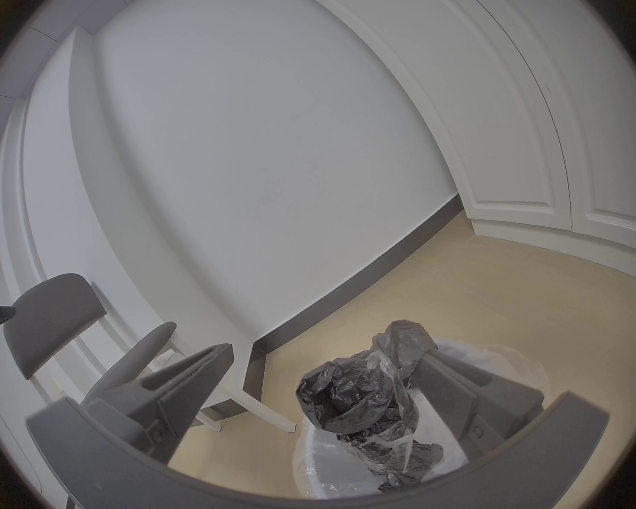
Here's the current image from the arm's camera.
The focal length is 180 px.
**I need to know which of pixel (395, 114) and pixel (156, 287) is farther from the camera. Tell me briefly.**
Looking at pixel (395, 114) and pixel (156, 287), the one further back is pixel (395, 114).

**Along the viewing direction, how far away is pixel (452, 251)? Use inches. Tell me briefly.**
The z-distance from the camera to pixel (452, 251) is 25.2 inches.

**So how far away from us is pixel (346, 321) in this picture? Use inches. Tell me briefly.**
Relative to the camera, pixel (346, 321) sits at a depth of 27.5 inches.

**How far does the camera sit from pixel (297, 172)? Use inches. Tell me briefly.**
Pixel (297, 172) sits 26.1 inches from the camera.

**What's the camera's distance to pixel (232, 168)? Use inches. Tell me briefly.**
The distance from the camera to pixel (232, 168) is 24.4 inches.

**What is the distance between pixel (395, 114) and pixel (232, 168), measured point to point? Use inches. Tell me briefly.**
Pixel (395, 114) and pixel (232, 168) are 29.6 inches apart.

